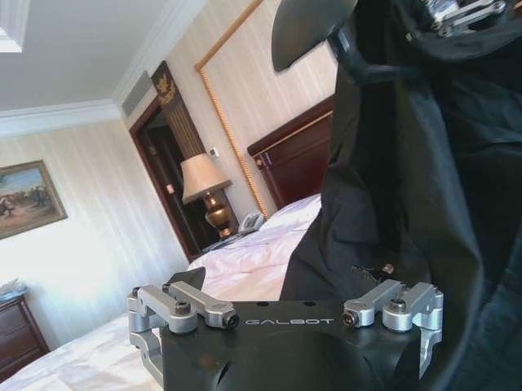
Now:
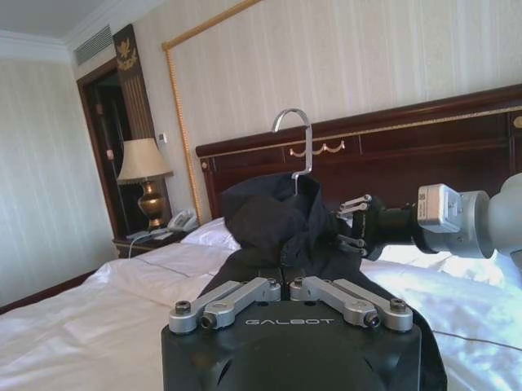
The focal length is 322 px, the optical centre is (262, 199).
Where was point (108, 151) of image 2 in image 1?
[168, 185]
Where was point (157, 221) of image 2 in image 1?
[226, 230]
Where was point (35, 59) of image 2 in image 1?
[93, 121]
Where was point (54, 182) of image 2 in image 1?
[128, 224]
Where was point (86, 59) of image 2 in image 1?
[133, 108]
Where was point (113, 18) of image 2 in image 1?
[148, 62]
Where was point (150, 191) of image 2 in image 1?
[214, 203]
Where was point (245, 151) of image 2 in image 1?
[296, 133]
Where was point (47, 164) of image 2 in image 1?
[120, 209]
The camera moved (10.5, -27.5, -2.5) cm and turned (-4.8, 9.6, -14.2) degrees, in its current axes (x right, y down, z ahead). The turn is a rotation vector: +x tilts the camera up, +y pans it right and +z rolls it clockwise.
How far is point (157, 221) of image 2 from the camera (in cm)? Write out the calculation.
Match in image 1: (226, 230)
Lens distortion: small
With the camera's turn undone = (226, 230) rotated by (4.8, -9.6, 14.2) degrees = (167, 187)
Parallax in y = 187 - 221 = -34 px
Pixels from centre = 187 - 199 = -12 px
Depth = (focal length × move down - pixels from centre × move ahead) / parallax = (322 × (-27.5) - (-12) × (-2.5)) / (-34) = (-8855 - 30) / (-34) = -8885 / (-34) = 261.3 cm
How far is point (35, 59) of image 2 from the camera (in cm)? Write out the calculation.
Match in image 1: (93, 121)
Lens distortion: small
With the camera's turn undone = (93, 121) rotated by (4.8, -9.6, 14.2) degrees = (43, 29)
Parallax in y = 29 - 59 = -30 px
Pixels from centre = 29 - 199 = -170 px
Depth = (focal length × move down - pixels from centre × move ahead) / parallax = (322 × (-27.5) - (-170) × (-2.5)) / (-30) = (-8855 - 425) / (-30) = -9280 / (-30) = 309.3 cm
